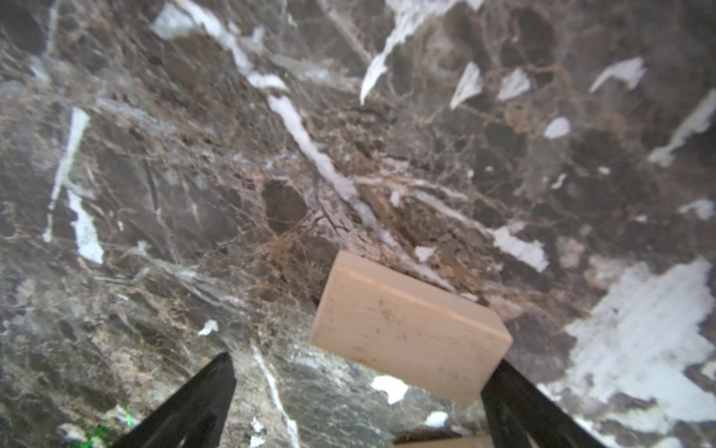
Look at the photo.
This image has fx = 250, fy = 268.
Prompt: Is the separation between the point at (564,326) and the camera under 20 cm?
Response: yes

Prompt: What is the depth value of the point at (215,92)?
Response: About 8.1 cm.

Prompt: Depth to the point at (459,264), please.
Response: It's 8.9 cm away.

